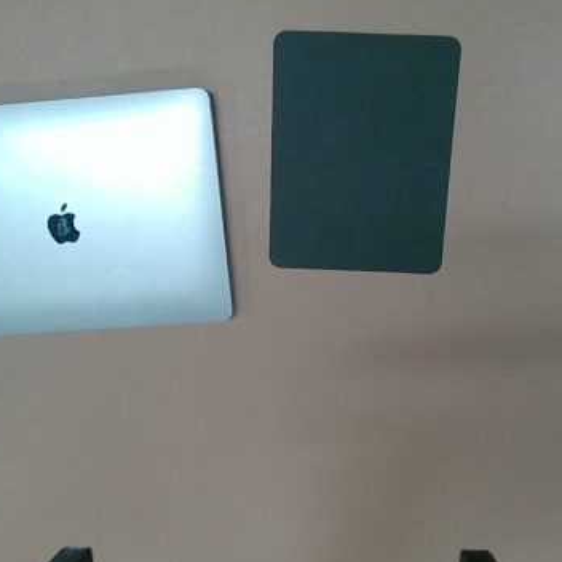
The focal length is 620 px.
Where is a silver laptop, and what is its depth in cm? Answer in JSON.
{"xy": [59, 214], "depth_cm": 58.0}
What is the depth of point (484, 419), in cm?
63.8
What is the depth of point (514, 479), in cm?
65.6
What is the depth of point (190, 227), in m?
0.579
